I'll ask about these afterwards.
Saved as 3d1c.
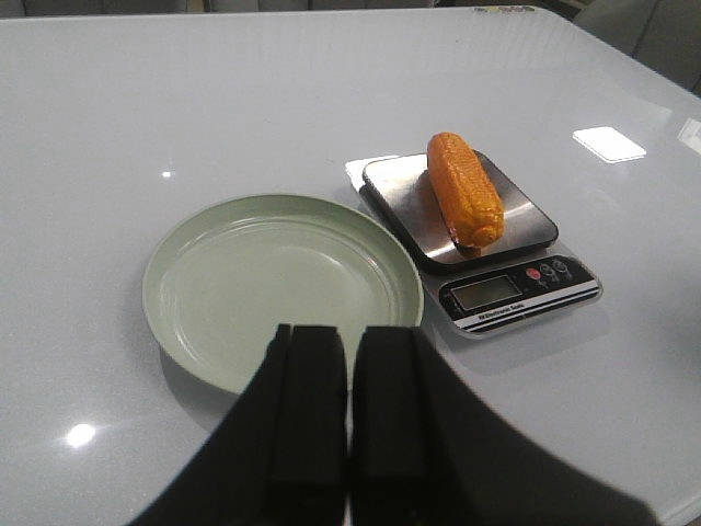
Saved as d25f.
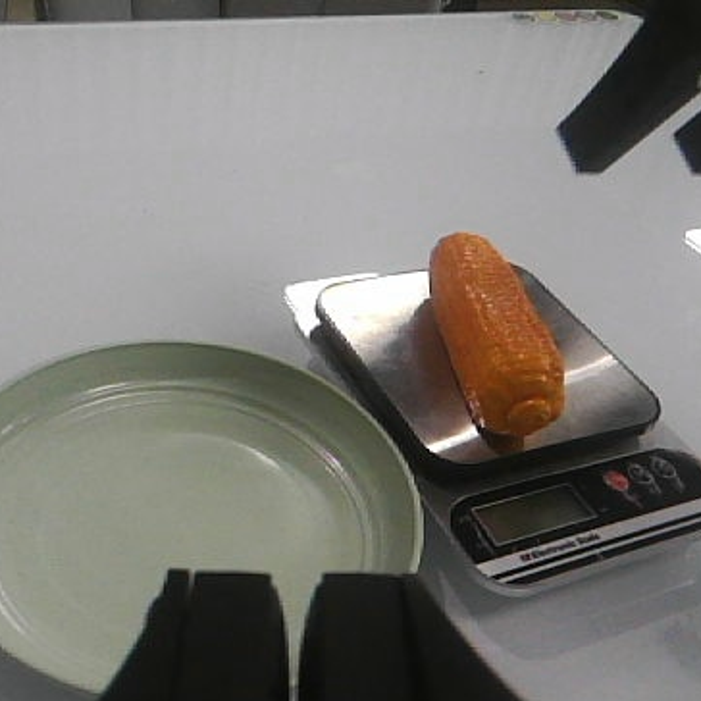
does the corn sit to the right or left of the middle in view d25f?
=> right
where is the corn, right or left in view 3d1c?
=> right
